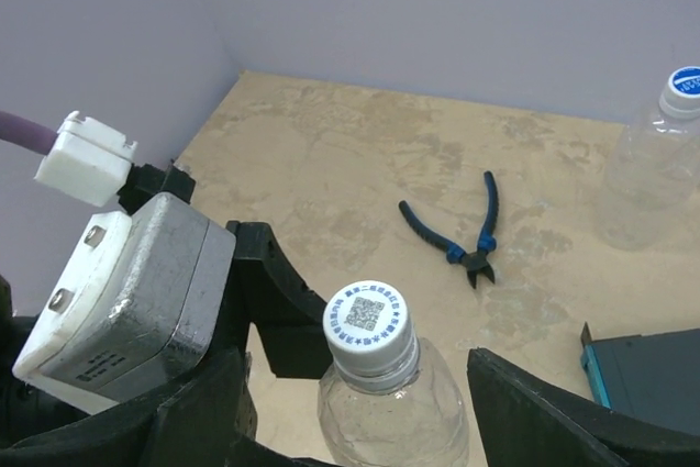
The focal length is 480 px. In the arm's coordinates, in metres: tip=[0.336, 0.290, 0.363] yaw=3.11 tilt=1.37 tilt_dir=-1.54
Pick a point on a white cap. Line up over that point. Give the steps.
White cap: at (367, 318)
Going straight down, the gripper lands at: (373, 388)
Gap right in the picture ~ 0.003 m
Gap up in the picture ~ 0.017 m
Picture right, in the arm's axes = (cos(yaw), sin(yaw)) = (cos(3.11), sin(3.11)) = (-1.000, 0.032)
Picture up, in the arm's axes = (-sin(yaw), cos(yaw)) = (-0.032, -1.000)
Move = gap right * picture right + gap up * picture up = 0.003 * (-1.000, 0.032) + 0.017 * (-0.032, -1.000) = (-0.004, -0.017) m
Goal = tip + move = (0.336, 0.290) + (-0.004, -0.017) = (0.332, 0.273) m
Distance to move = sqrt((-0.004)**2 + (-0.017)**2) = 0.017 m
Already lined up (within 0.02 m)? 0.017 < 0.02, so yes
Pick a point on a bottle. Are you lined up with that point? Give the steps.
Bottle: at (389, 399)
Going straight down, the gripper lands at: (373, 388)
Gap right in the picture ~ 0.002 m
Gap up in the picture ~ 0.000 m
Picture right, in the arm's axes = (cos(yaw), sin(yaw)) = (cos(3.11), sin(3.11)) = (-1.000, 0.032)
Picture up, in the arm's axes = (-sin(yaw), cos(yaw)) = (-0.032, -1.000)
Move = gap right * picture right + gap up * picture up = 0.002 * (-1.000, 0.032) + 0.000 * (-0.032, -1.000) = (-0.002, 0.000) m
Goal = tip + move = (0.336, 0.290) + (-0.002, 0.000) = (0.334, 0.290) m
Distance to move = sqrt((-0.002)**2 + 0.000**2) = 0.002 m
Lined up (within 0.02 m)? 0.002 < 0.02, so yes
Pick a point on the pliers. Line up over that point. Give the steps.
Pliers: at (474, 262)
Going straight down, the gripper lands at: (373, 388)
Gap right in the picture ~ 0.040 m
Gap up in the picture ~ 0.229 m
Picture right, in the arm's axes = (cos(yaw), sin(yaw)) = (cos(3.11), sin(3.11)) = (-1.000, 0.032)
Picture up, in the arm's axes = (-sin(yaw), cos(yaw)) = (-0.032, -1.000)
Move = gap right * picture right + gap up * picture up = 0.040 * (-1.000, 0.032) + 0.229 * (-0.032, -1.000) = (-0.047, -0.228) m
Goal = tip + move = (0.336, 0.290) + (-0.047, -0.228) = (0.289, 0.062) m
Distance to move = sqrt((-0.047)**2 + (-0.228)**2) = 0.233 m
Already lined up (within 0.02 m)? 0.233 >= 0.02, so no
